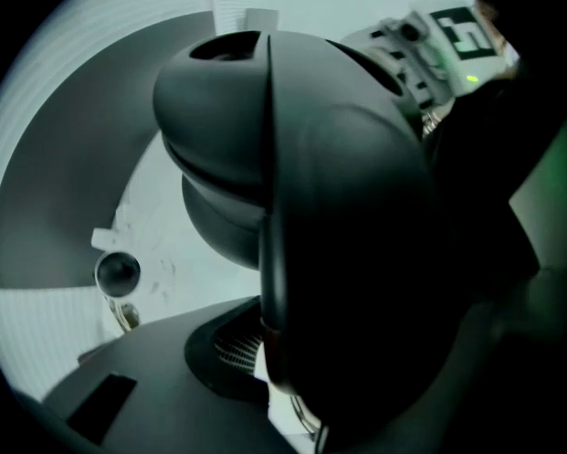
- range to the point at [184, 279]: 20.0 centimeters
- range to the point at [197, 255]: 21.1 centimeters
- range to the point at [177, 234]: 21.3 centimeters
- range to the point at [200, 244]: 21.6 centimeters
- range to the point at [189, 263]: 20.7 centimeters
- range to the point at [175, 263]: 20.3 centimeters
